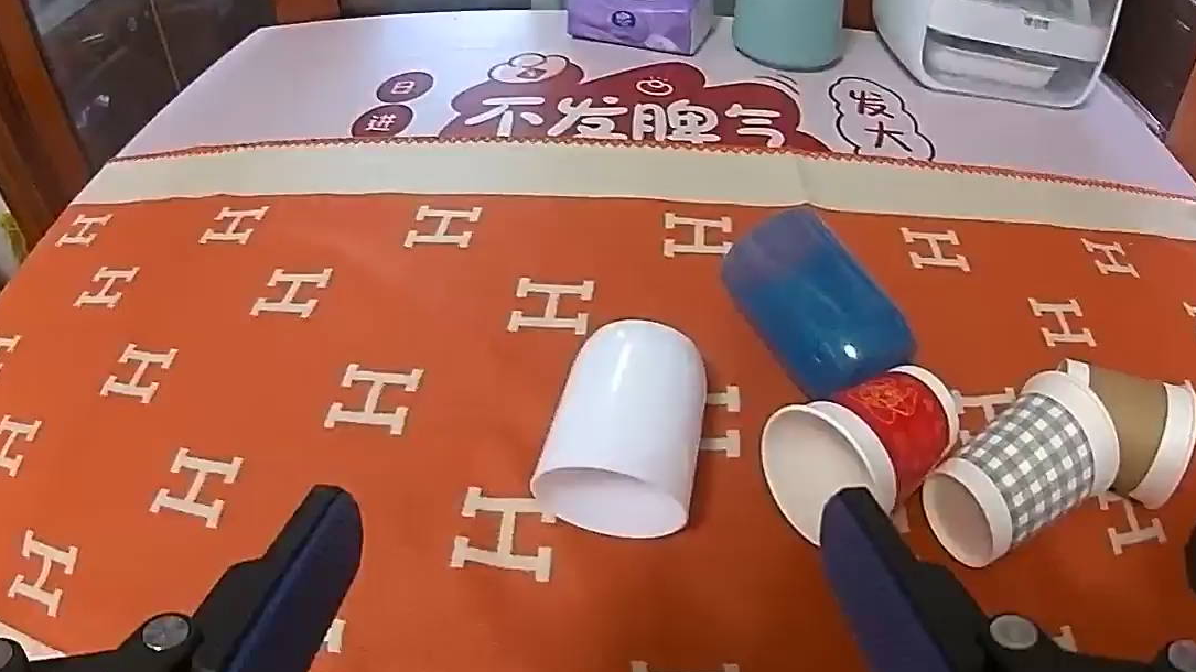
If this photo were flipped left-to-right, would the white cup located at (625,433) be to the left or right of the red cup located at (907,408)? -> right
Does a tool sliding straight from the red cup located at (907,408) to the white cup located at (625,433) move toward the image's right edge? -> no
